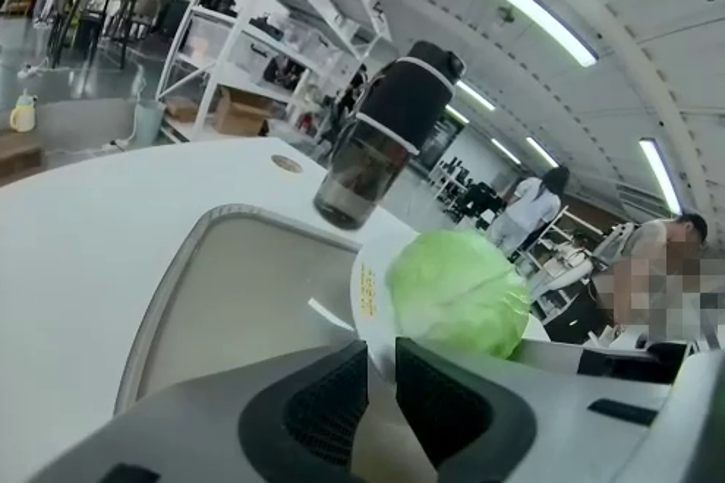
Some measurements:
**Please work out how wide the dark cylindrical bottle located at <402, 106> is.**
3.4 in or so.

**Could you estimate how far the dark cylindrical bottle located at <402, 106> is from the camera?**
About 8.8 in.

